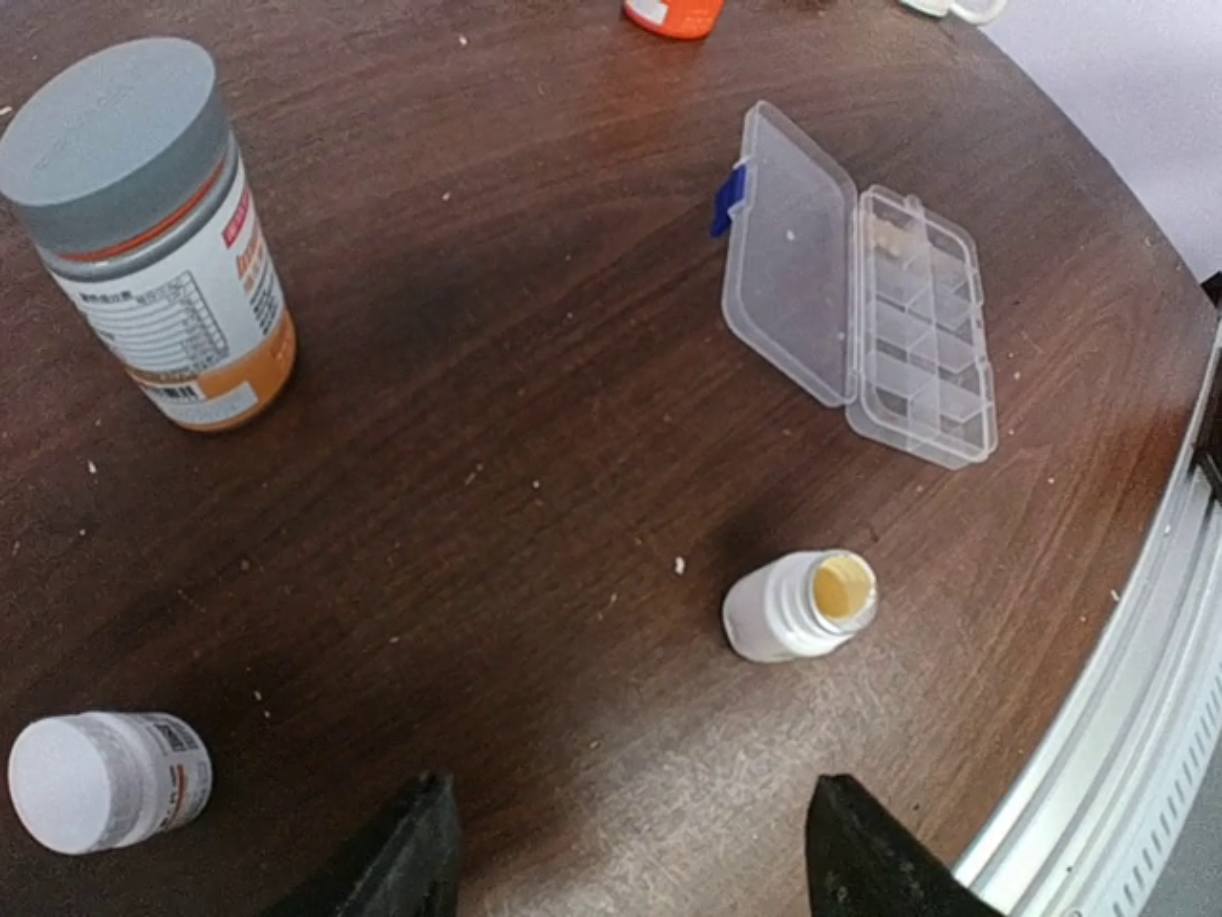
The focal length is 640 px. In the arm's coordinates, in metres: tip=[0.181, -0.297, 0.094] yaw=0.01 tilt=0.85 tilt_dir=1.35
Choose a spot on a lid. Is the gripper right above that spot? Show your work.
Lid: pixel (121, 138)
Going straight down, the gripper lands at: (559, 776)
Gap right in the picture ≈ -0.107 m
Gap up in the picture ≈ 0.102 m
Picture right, in the arm's axes = (cos(yaw), sin(yaw)) = (cos(0.01), sin(0.01)) = (1.000, 0.010)
Picture up, in the arm's axes = (-sin(yaw), cos(yaw)) = (-0.010, 1.000)
Move = gap right × picture right + gap up × picture up = -0.107 × (1.000, 0.010) + 0.102 × (-0.010, 1.000) = (-0.108, 0.101) m
Goal = tip + move = (0.181, -0.297) + (-0.108, 0.101) = (0.073, -0.196) m
Distance to move = √((-0.108)² + 0.101²) = 0.148 m
Lined up (within 0.02 m)? 0.148 ≥ 0.02, so no
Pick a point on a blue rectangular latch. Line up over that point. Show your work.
Blue rectangular latch: pixel (732, 191)
Going straight down, the gripper lands at: (559, 776)
Gap right in the picture ≈ 0.048 m
Gap up in the picture ≈ 0.195 m
Picture right, in the arm's axes = (cos(yaw), sin(yaw)) = (cos(0.01), sin(0.01)) = (1.000, 0.010)
Picture up, in the arm's axes = (-sin(yaw), cos(yaw)) = (-0.010, 1.000)
Move = gap right × picture right + gap up × picture up = 0.048 × (1.000, 0.010) + 0.195 × (-0.010, 1.000) = (0.046, 0.195) m
Goal = tip + move = (0.181, -0.297) + (0.046, 0.195) = (0.227, -0.102) m
Distance to move = √(0.046² + 0.195²) = 0.200 m
Lined up to begin with (within 0.02 m)? 0.200 ≥ 0.02, so no
